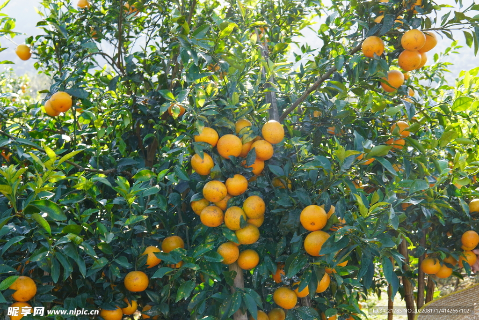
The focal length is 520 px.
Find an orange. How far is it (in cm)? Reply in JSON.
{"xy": [313, 218], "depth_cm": 123.5}
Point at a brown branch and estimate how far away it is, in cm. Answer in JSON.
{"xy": [315, 86], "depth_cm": 146.5}
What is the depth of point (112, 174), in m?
1.738
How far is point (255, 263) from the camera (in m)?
1.345
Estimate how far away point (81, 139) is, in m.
1.918
